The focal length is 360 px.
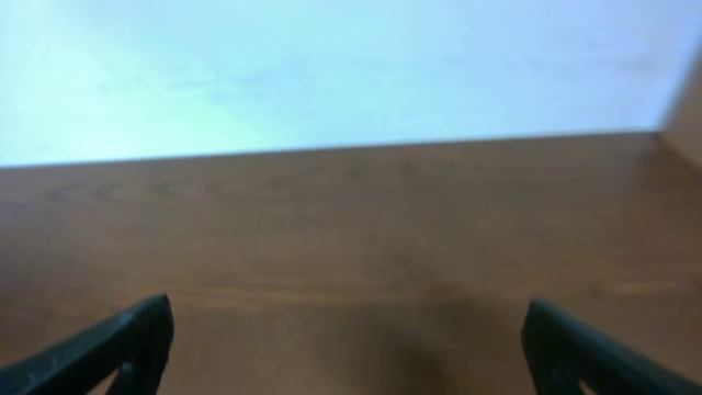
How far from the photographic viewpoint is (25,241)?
521mm

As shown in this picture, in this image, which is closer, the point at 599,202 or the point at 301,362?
the point at 301,362

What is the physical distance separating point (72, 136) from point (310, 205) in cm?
49.2

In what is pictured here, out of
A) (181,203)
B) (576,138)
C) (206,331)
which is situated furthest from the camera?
(576,138)

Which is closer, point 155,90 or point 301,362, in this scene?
point 301,362

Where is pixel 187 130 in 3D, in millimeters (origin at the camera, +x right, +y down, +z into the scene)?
(-295, -121, 650)

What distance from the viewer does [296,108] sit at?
620 mm

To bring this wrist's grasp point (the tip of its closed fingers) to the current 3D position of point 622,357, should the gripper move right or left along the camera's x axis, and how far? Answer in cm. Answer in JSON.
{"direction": "right", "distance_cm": 5.1}

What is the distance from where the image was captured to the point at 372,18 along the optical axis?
1.729 feet

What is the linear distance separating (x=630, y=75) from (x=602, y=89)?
4.1 cm

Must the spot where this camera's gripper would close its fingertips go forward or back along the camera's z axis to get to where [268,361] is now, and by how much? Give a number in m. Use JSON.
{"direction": "forward", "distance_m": 0.261}

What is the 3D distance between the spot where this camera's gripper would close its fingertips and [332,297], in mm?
326

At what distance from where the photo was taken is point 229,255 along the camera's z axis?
474mm

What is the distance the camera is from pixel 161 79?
1.942ft

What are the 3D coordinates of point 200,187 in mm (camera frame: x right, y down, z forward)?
(-248, -15, 598)

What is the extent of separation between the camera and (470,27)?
53.3 centimetres

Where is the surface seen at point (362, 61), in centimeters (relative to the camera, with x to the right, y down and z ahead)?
(2.4, -21.4, 56.8)

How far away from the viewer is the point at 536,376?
0.294ft

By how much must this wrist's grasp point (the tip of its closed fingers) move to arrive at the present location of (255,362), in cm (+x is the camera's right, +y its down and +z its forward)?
(-9.3, 13.3, 26.1)

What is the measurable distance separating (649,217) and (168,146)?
78.3 centimetres

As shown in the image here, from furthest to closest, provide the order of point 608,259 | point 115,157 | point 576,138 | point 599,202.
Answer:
1. point 115,157
2. point 576,138
3. point 599,202
4. point 608,259

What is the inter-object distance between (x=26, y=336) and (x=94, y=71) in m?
0.414

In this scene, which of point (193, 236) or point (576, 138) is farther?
point (576, 138)

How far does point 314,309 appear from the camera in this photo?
1.311ft

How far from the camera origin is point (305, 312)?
1.305 feet

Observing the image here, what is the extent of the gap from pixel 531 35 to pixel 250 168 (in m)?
0.502

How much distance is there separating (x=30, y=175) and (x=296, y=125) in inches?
20.40
